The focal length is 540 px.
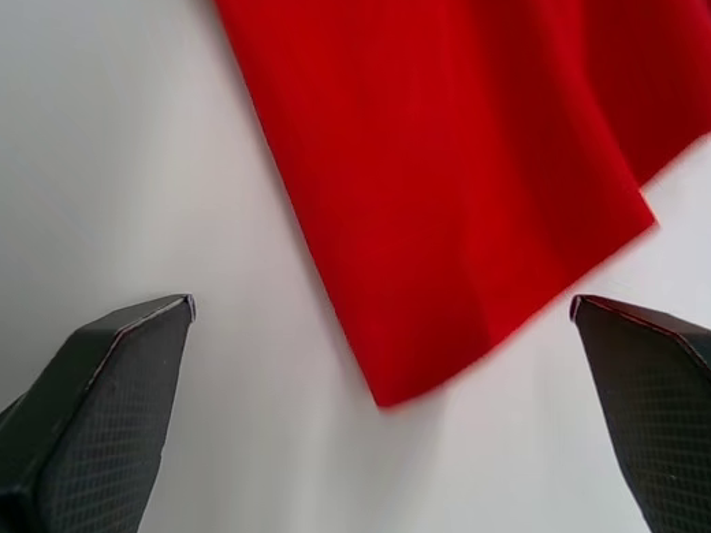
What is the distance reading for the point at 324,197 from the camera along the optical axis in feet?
0.36

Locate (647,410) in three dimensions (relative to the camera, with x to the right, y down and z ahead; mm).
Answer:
(42, 21, 77)

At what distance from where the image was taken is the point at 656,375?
7.5 cm

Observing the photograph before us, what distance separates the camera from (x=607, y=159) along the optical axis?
0.422 feet

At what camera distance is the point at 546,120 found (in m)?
0.13

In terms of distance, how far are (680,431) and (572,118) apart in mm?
84

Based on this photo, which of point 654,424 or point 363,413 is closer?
point 654,424

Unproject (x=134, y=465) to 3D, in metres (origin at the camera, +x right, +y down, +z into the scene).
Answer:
(-0.030, 0.027, 0.074)

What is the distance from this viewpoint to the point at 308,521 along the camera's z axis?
104 mm

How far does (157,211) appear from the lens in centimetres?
9.5

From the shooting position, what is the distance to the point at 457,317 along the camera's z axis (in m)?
0.12

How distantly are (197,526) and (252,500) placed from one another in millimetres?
11

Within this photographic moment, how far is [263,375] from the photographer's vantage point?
0.10 meters

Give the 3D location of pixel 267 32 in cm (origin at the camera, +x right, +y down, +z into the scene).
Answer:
(-1.7, -4.6, 10.4)

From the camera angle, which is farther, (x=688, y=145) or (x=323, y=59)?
(x=688, y=145)

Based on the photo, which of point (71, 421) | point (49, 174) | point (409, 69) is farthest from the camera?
point (409, 69)

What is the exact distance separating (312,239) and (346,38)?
0.04m

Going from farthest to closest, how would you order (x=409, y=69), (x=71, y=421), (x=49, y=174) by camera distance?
(x=409, y=69) → (x=49, y=174) → (x=71, y=421)

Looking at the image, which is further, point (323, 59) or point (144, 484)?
point (323, 59)

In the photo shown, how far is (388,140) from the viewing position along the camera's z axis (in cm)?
11.3

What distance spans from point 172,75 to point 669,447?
99mm

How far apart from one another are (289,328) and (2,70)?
2.58 inches

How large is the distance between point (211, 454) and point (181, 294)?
0.03 m
